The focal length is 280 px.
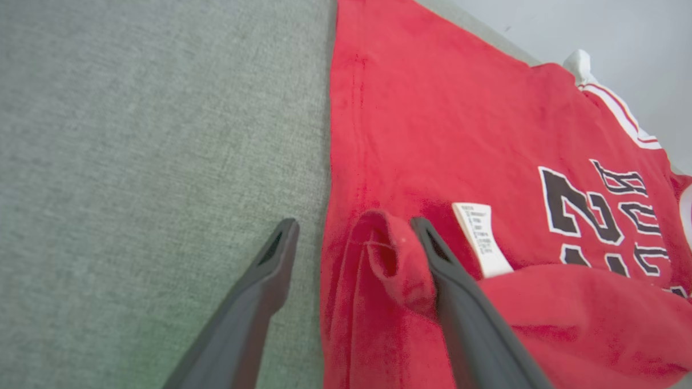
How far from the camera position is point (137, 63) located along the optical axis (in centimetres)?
11.1

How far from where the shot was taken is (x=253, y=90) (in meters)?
0.12

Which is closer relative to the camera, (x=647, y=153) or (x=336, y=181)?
(x=336, y=181)

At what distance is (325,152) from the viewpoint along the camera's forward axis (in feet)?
0.42

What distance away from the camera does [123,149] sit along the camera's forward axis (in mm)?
99

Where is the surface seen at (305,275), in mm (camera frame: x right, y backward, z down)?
(-16, -108, 32)

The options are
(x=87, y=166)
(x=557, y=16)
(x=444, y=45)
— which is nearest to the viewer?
(x=87, y=166)

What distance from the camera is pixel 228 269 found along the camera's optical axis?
0.324 feet

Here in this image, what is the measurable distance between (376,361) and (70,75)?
156mm

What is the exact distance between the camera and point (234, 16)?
13.6 cm

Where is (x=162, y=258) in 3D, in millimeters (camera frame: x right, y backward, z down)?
(-62, -93, 22)

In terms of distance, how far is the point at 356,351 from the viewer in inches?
3.88

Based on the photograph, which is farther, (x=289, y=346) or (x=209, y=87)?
(x=209, y=87)

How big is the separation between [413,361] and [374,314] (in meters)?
0.02

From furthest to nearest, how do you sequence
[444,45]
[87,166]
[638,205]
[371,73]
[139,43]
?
[638,205] > [444,45] > [371,73] > [139,43] > [87,166]

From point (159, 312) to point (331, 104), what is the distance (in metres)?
0.11

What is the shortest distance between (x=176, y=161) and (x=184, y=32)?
6.3 centimetres

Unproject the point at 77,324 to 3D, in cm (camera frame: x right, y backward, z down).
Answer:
(-8.1, -7.9, 3.9)

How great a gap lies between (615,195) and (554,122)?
0.257 feet

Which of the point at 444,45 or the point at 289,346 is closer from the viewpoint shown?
the point at 289,346

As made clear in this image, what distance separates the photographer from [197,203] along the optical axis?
102 millimetres

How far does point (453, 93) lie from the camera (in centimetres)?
17.7

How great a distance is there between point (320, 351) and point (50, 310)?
0.09 metres
